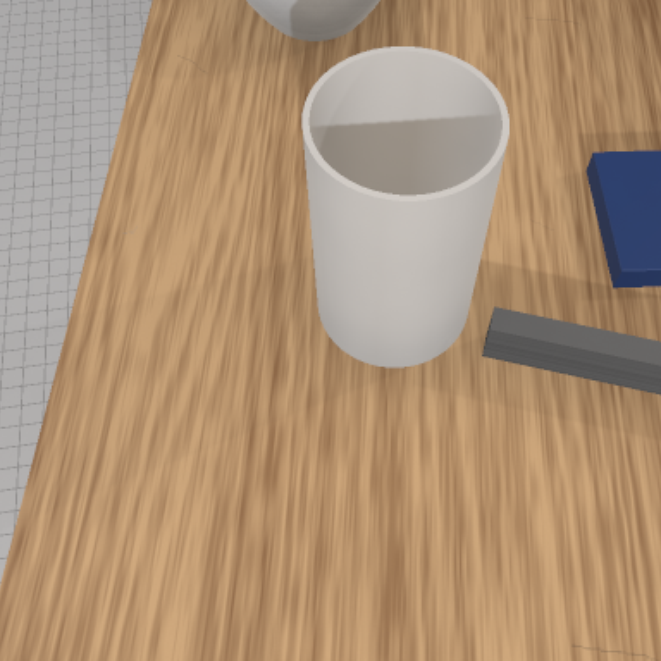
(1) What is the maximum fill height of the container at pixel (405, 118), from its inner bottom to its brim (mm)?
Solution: 100
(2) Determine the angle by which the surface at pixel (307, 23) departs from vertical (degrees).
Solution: 26
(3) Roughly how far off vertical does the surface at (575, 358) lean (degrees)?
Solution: 0
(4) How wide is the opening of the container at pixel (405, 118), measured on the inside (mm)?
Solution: 59
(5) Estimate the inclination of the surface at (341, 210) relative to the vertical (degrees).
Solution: 0
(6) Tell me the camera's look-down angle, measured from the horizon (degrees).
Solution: 61
